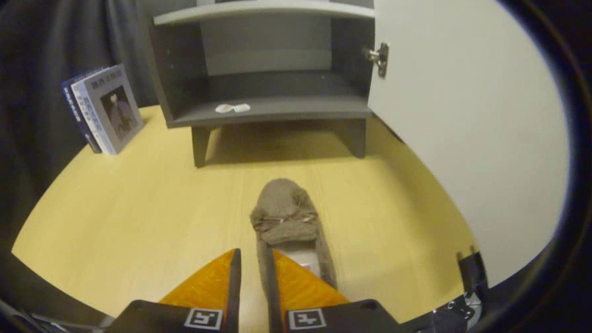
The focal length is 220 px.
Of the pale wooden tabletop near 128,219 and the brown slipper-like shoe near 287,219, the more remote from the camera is the pale wooden tabletop.
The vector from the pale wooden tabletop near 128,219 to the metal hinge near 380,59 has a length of 507 millimetres.
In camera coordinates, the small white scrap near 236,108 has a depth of 343 millimetres.
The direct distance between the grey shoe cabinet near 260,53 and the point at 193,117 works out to 362 millimetres.
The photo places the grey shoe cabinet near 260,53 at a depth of 534 millimetres.
